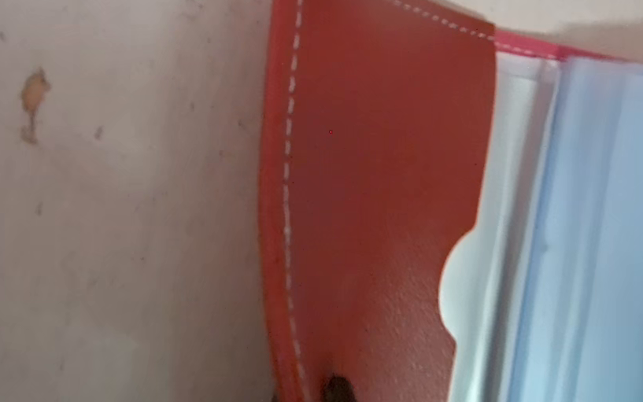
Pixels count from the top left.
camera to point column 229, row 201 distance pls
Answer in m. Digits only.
0.10
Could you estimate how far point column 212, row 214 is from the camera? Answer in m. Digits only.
0.10
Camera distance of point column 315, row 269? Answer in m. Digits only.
0.09
